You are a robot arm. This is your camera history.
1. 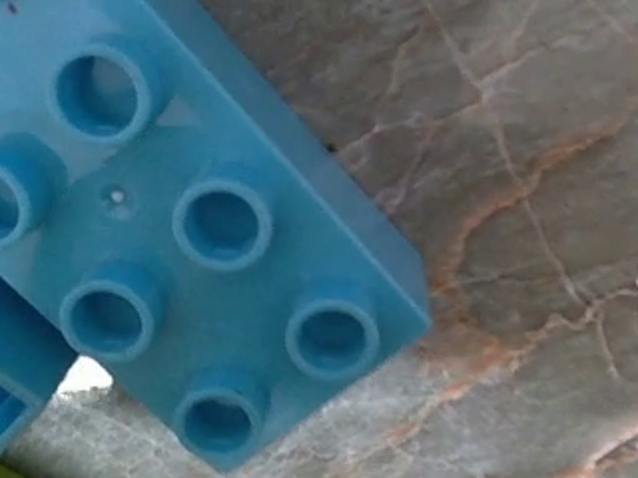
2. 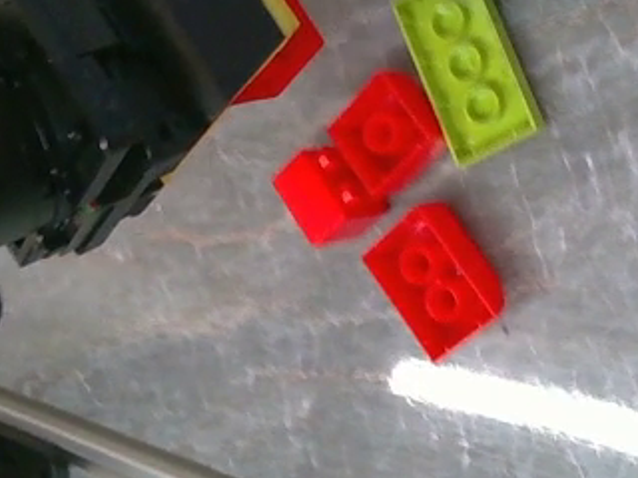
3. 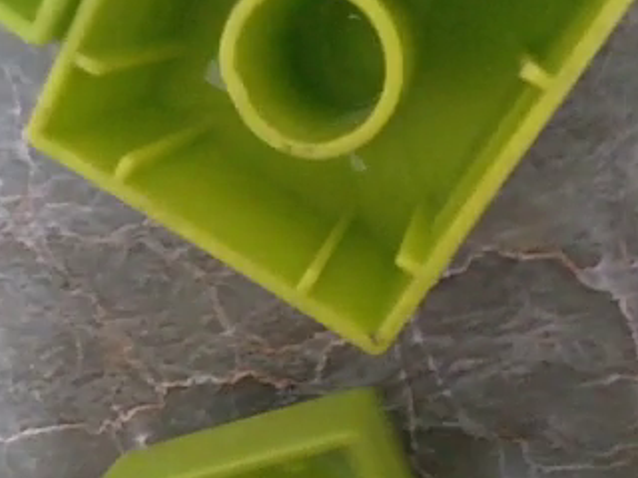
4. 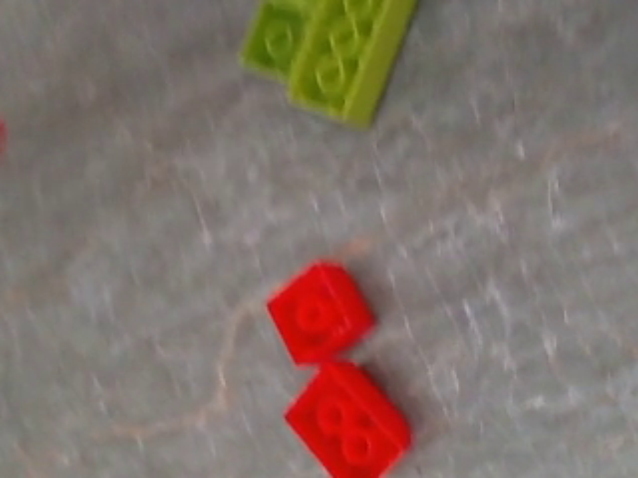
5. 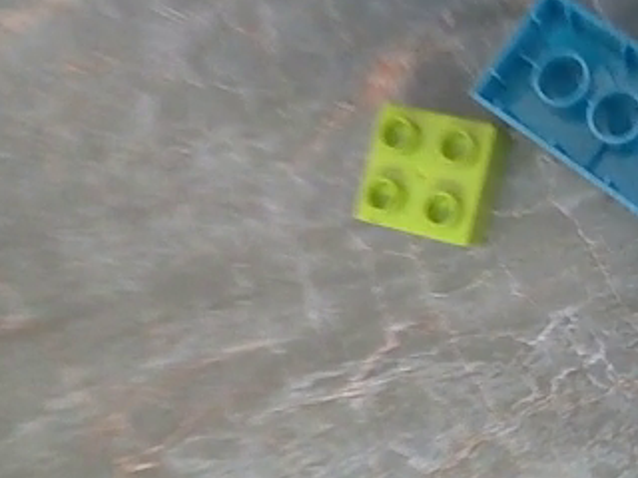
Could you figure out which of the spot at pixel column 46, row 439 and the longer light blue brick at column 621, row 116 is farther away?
spot at pixel column 46, row 439
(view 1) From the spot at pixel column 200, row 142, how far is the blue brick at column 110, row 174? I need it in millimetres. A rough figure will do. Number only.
10
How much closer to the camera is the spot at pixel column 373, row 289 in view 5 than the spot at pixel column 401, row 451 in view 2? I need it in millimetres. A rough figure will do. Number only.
85
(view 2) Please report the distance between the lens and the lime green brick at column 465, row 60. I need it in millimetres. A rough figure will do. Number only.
267
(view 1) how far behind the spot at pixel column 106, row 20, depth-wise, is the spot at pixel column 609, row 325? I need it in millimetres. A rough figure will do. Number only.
28
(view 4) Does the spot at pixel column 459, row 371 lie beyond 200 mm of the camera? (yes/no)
Yes.
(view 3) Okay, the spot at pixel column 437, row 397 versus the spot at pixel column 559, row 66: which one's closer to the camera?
spot at pixel column 559, row 66
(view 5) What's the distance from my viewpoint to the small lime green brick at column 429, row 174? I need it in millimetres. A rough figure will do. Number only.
200
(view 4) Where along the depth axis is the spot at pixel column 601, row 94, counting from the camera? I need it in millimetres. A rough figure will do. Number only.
281
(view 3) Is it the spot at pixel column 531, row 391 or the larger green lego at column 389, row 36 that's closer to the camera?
larger green lego at column 389, row 36
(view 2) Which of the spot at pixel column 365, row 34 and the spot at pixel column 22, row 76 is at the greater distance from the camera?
spot at pixel column 365, row 34
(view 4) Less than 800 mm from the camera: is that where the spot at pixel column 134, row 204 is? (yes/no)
Yes.
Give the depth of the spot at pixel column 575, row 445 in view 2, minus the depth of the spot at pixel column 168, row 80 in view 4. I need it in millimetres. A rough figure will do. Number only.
-140
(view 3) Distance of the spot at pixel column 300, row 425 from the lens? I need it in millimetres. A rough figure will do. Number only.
80
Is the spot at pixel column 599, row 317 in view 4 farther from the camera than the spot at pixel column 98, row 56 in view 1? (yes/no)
Yes.
